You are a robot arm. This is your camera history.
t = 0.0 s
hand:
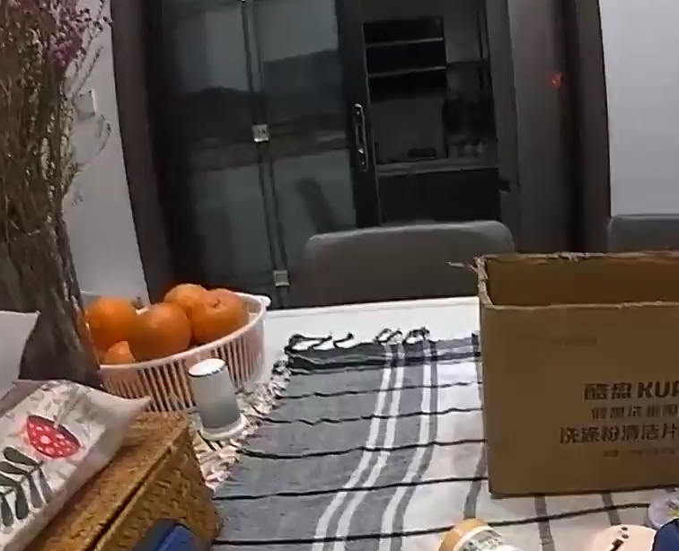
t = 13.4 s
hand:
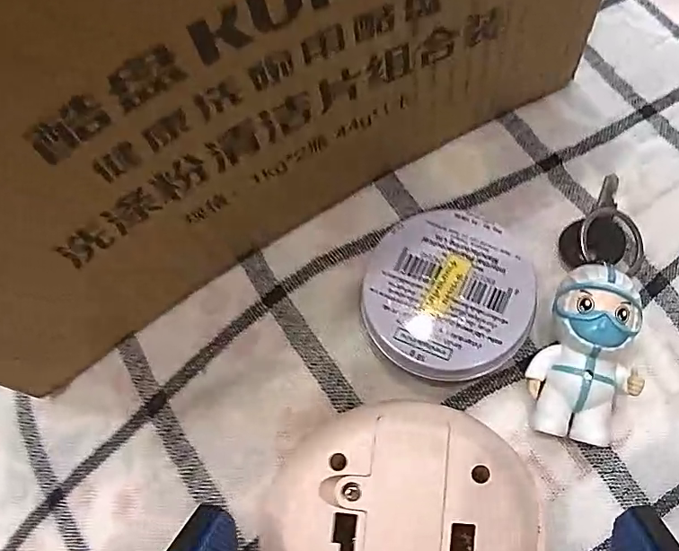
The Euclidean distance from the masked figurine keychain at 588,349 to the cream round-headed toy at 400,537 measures 6.9 cm.
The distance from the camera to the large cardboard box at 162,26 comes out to 9.5 cm.
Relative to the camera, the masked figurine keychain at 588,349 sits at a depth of 13.3 cm.
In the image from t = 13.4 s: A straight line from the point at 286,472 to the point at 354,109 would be 9.6 cm long.
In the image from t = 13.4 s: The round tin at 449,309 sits 14.7 cm from the camera.
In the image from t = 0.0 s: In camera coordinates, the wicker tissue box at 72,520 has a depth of 27.3 cm.
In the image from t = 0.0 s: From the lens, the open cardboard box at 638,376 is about 32.0 cm away.
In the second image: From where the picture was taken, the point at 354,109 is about 14.7 cm away.
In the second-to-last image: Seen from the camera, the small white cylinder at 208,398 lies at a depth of 52.4 cm.
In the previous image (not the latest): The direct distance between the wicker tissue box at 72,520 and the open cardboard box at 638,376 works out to 36.7 cm.
